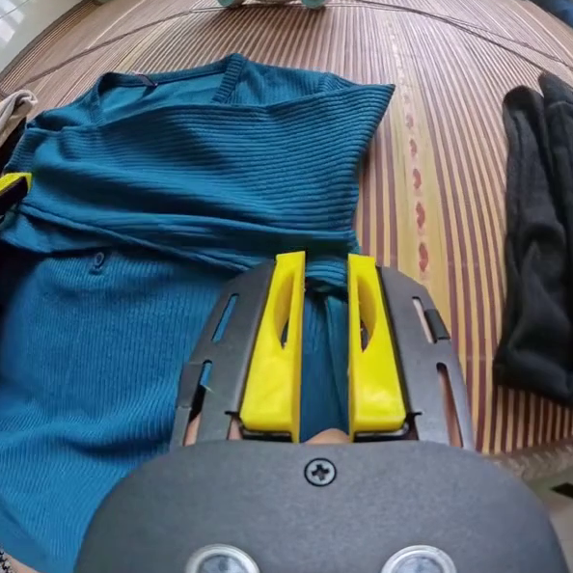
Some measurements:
Measured point to point, the surface at (160,96) and the surface at (273,217) are 22.6 centimetres apart.
Measured point to point, the surface at (536,369) and the surface at (526,68) are 44.2 centimetres apart.
Measured point to point, the surface at (522,322) and the surface at (271,188) are 19.1 centimetres apart.
